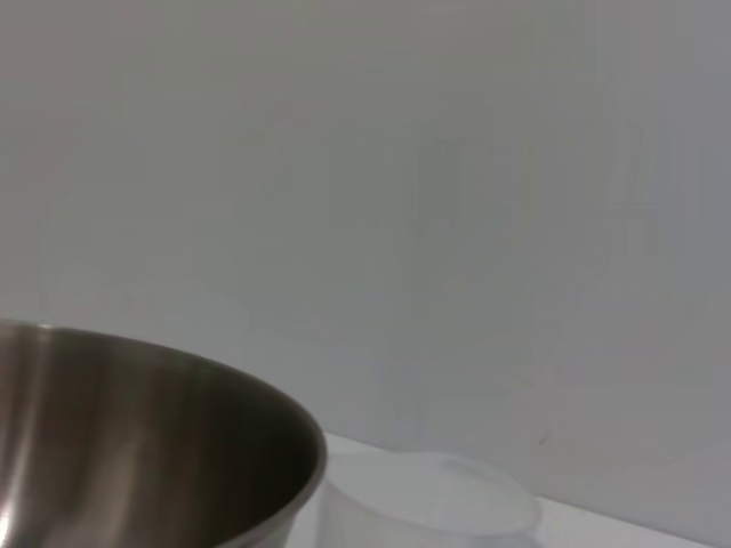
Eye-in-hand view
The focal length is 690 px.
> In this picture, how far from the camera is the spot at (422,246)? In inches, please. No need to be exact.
18 in
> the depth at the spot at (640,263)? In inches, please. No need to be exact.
16 in
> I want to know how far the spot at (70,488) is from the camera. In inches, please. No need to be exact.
12 in
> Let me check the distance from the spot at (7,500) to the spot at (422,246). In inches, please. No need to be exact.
11 in
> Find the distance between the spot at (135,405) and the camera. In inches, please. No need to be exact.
11 in
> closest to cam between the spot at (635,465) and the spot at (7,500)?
The spot at (7,500)
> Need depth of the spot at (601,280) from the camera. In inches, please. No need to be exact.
17 in
